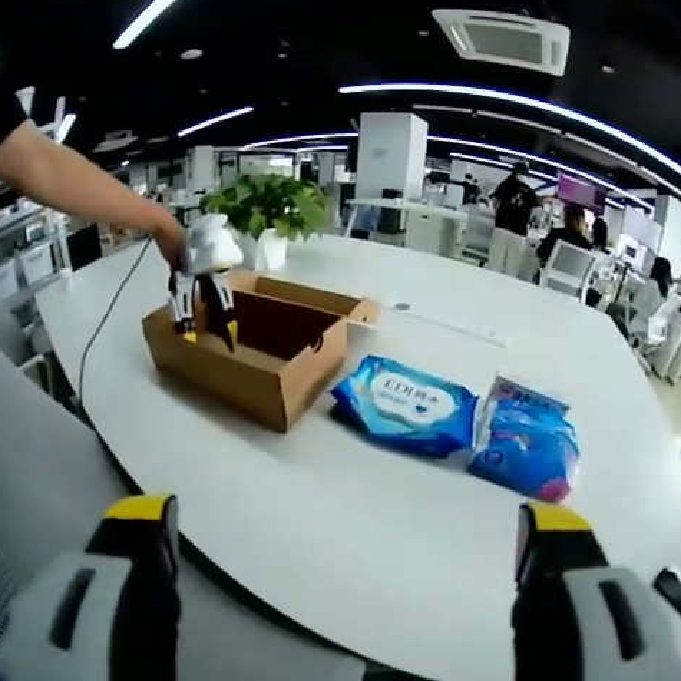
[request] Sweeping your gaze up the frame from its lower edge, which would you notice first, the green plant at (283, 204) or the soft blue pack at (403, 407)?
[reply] the soft blue pack
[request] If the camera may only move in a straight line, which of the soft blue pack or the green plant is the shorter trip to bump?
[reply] the soft blue pack
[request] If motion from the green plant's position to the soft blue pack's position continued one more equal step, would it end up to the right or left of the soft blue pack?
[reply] right
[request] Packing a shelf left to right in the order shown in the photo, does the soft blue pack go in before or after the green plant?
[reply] after
